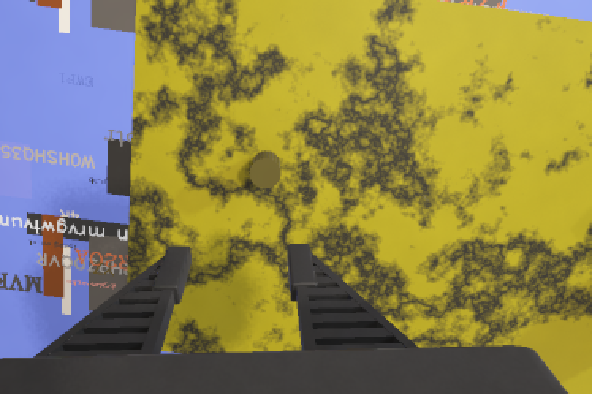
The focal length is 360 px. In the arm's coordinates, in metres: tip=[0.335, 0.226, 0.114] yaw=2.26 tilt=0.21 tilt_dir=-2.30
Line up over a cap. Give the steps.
Cap: pixel (265, 170)
Spot straight below the gripper: (256, 175)
Error right in the image ≈ 0.008 m
Error up in the image ≈ 0.009 m
Image right, in the arm's axes = (cos(yaw), sin(yaw)) = (cos(2.26), sin(2.26)) = (-0.636, 0.772)
Image up, in the arm's axes = (-sin(yaw), cos(yaw)) = (-0.772, -0.636)
Move = error right * image right + error up * image up = 0.008 * (-0.636, 0.772) + 0.009 * (-0.772, -0.636) = (-0.012, 0.000) m
New position = tip + move = (0.335, 0.226) + (-0.012, 0.000) = (0.323, 0.226) m
Distance to move = sqrt((-0.012)^2 + 0.000^2) = 0.012 m
Already lined up (within 0.02 m)? 0.012 < 0.02, so yes
